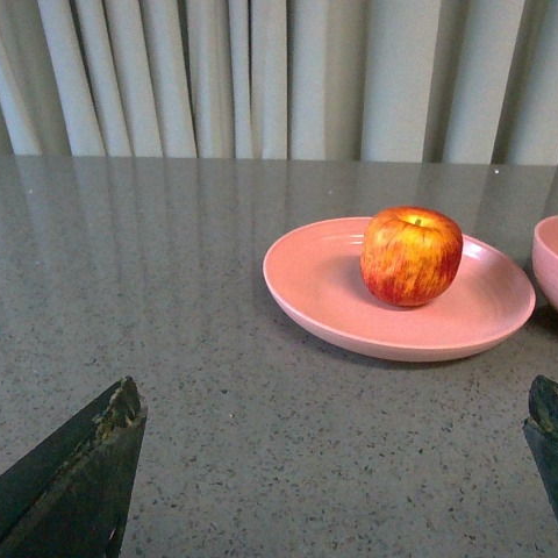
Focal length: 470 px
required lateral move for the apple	right
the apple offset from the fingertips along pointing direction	191 millimetres
